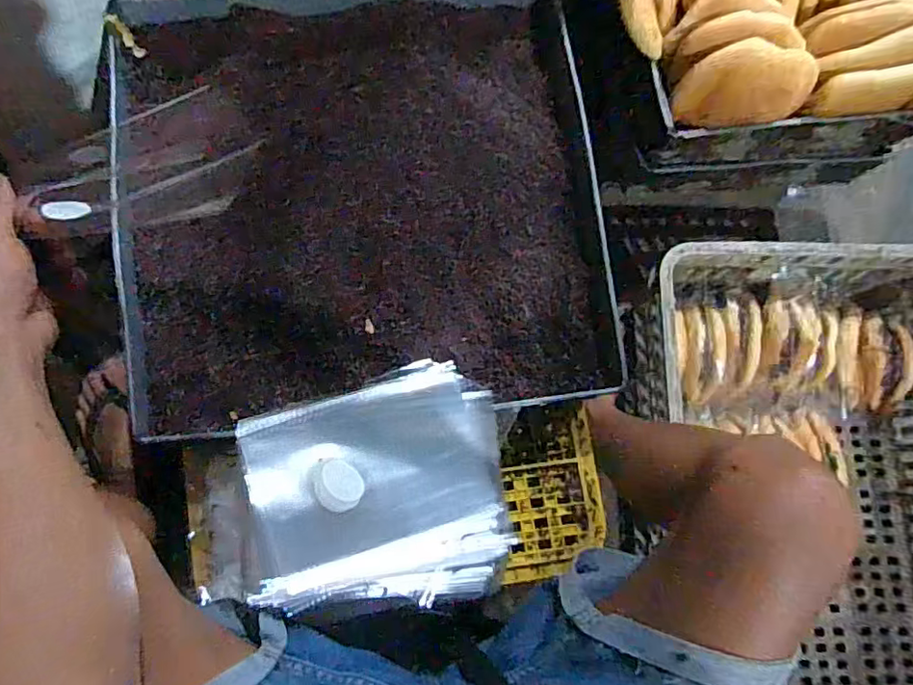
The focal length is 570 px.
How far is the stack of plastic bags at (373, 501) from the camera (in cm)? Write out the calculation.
Endpoints: (245, 485), (503, 487)
Physical size ≈ 22.5 cm
Size in pixels = √((503 − 245)² + (487 − 485)²) = 258 px
Depth = focal length × physical size / size in pixels = 570 × 22.5 / 258 = 49.7 cm
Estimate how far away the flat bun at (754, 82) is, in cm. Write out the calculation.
Endpoints: (672, 89), (818, 76)
Physical size ≈ 17.1 cm
Size in pixels = √((818 − 672)² + (89 − 76)²) = 147 px
Depth = focal length × physical size / size in pixels = 570 × 17.1 / 147 = 66.3 cm
